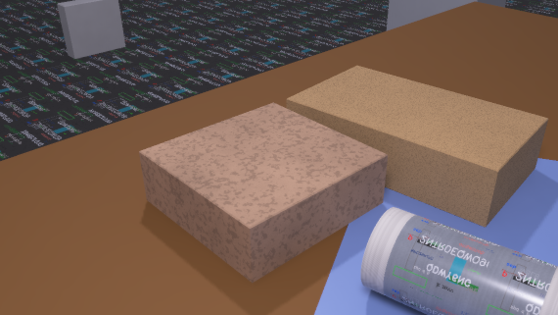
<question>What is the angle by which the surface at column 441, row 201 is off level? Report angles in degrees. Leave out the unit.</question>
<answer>90</answer>
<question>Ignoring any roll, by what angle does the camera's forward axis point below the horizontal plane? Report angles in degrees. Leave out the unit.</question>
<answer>30</answer>
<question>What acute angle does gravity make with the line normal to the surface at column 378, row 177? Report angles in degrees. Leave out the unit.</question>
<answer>90</answer>
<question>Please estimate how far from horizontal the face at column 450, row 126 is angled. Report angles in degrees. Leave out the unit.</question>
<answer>0</answer>
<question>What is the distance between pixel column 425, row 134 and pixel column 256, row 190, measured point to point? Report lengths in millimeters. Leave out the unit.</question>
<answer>146</answer>
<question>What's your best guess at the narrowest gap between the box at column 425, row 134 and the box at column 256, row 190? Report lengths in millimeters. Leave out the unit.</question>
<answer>6</answer>
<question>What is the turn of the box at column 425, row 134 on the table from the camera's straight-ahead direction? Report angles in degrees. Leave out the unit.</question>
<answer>49</answer>
